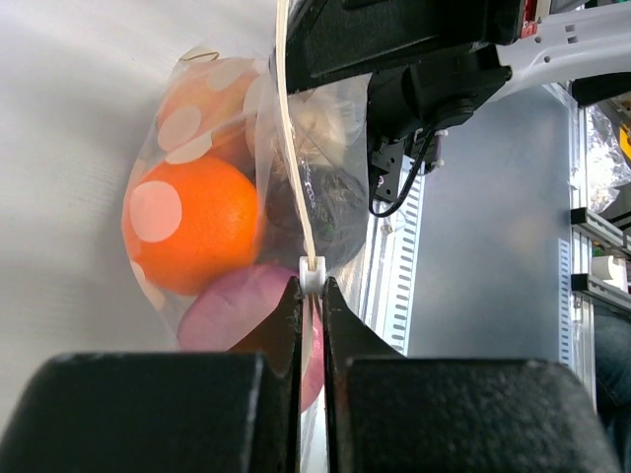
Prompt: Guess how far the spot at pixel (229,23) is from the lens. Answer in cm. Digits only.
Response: 36.2

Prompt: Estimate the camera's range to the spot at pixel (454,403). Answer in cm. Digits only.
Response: 3.3

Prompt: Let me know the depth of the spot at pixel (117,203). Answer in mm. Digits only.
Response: 289

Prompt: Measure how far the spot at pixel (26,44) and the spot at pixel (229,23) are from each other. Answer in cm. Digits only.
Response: 16.7

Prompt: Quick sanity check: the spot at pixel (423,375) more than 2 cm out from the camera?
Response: Yes.

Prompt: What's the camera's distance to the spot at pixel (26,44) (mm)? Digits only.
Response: 270

